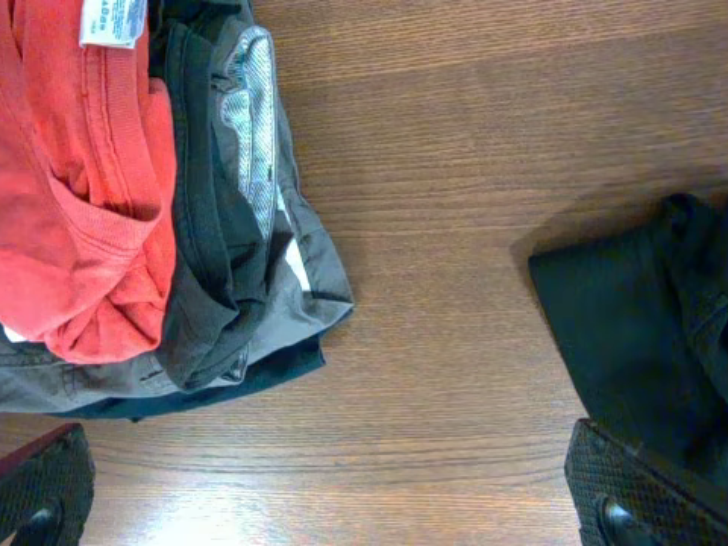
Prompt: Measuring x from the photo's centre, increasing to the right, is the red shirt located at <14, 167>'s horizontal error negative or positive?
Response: negative

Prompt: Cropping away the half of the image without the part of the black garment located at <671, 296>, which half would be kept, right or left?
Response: right

